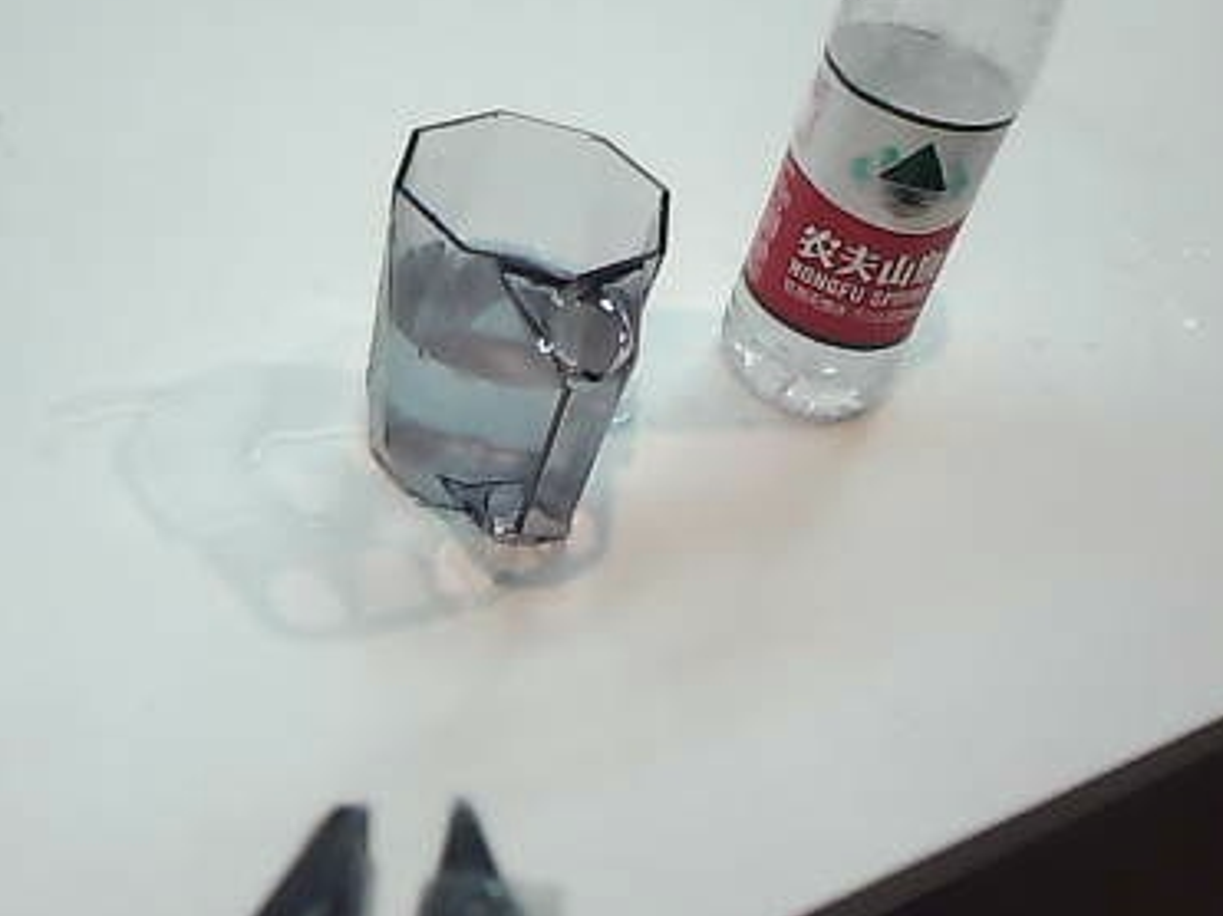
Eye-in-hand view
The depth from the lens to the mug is 40.3 cm.
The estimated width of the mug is 7.7 cm.
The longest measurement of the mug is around 12.3 cm.
